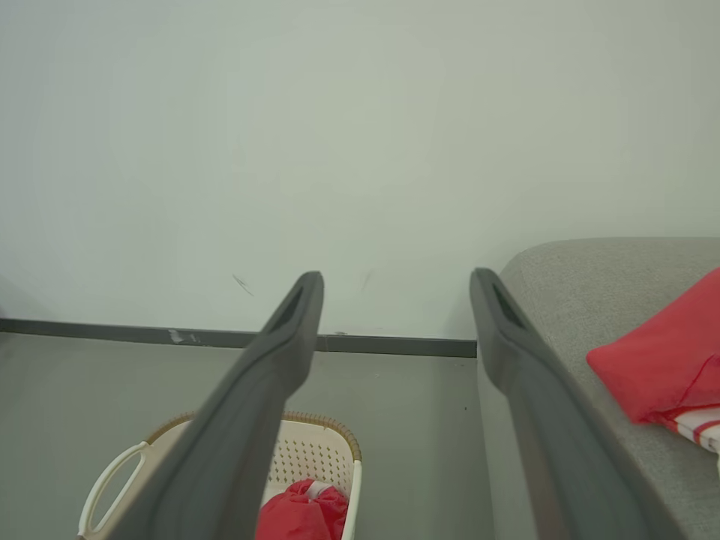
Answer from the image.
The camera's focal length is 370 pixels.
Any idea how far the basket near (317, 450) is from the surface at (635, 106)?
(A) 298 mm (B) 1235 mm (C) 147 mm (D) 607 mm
(D)

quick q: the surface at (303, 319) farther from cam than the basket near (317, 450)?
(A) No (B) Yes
(A)

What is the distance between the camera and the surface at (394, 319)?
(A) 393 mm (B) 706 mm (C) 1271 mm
(B)

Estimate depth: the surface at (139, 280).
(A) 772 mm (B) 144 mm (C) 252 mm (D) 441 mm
(A)

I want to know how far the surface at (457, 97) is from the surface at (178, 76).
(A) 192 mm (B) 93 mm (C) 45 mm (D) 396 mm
(D)

